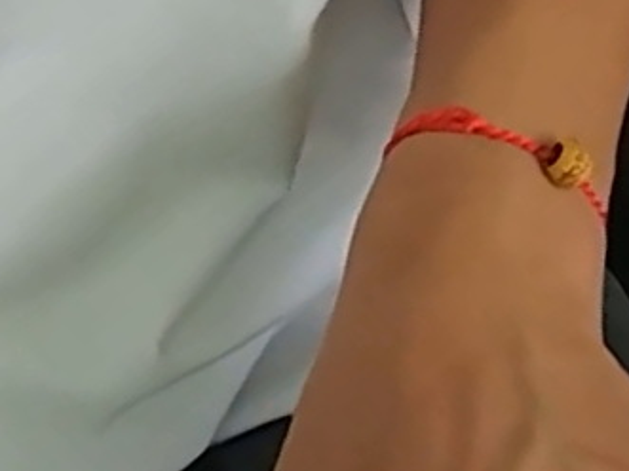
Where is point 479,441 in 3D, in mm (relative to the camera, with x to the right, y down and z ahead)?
(29, 36, 187)

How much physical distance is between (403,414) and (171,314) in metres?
0.099

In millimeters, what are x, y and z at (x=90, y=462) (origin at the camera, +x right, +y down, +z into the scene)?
(-58, 60, 294)

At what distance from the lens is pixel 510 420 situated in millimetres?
187

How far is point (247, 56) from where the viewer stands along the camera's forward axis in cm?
26.0

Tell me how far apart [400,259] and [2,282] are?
10.6 centimetres

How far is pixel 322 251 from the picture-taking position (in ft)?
0.973

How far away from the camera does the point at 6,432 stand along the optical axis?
284 mm

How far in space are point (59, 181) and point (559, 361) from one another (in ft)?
0.416

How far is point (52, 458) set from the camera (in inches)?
11.45

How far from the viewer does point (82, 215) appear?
0.885 feet

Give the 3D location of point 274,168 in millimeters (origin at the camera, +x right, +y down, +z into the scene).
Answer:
(-9, -16, 278)

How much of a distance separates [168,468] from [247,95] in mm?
109

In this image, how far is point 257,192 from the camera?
27.8 cm

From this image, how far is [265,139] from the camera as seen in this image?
0.896ft

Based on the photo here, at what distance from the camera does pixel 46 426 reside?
286 mm
